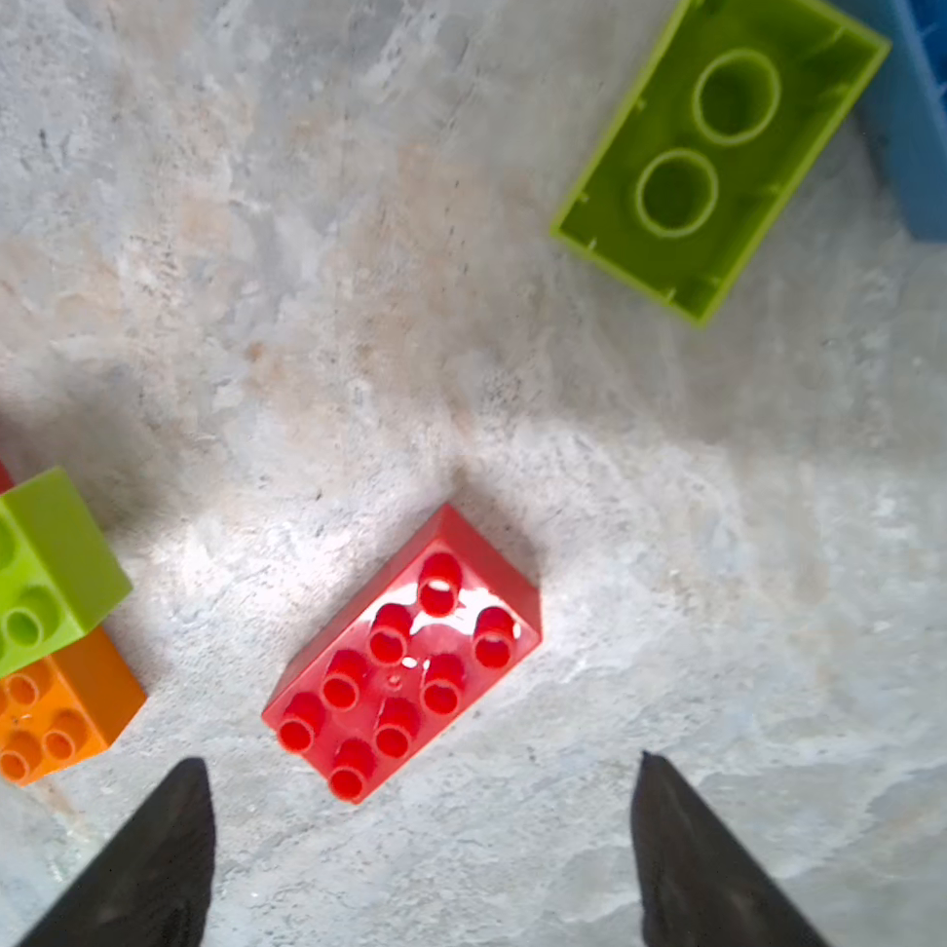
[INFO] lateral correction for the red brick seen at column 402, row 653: Left 0.3 centimetres
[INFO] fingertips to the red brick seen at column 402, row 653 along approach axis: 4.1 centimetres
